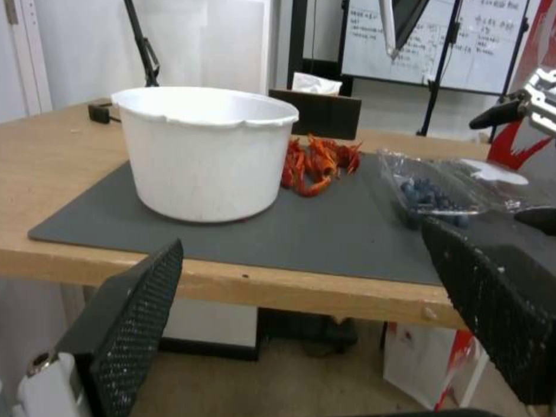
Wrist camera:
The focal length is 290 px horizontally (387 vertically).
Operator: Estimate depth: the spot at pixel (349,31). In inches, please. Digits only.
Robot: 92.2
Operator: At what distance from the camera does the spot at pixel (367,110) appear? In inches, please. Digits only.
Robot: 108.4
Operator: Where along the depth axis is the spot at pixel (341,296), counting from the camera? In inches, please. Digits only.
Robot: 10.3
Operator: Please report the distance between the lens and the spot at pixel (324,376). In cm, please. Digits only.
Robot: 116.7
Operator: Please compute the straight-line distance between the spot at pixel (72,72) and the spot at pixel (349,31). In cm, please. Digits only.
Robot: 206.7
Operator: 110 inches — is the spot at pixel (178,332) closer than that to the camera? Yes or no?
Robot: Yes
